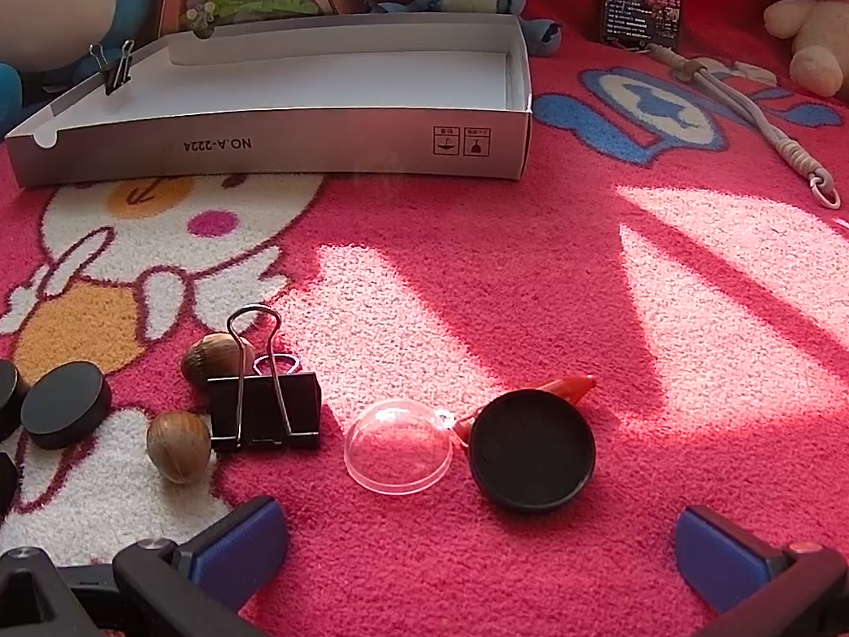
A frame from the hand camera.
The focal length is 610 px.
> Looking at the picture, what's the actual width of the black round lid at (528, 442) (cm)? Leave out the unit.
3.4
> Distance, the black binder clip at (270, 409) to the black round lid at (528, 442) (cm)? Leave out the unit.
7.4
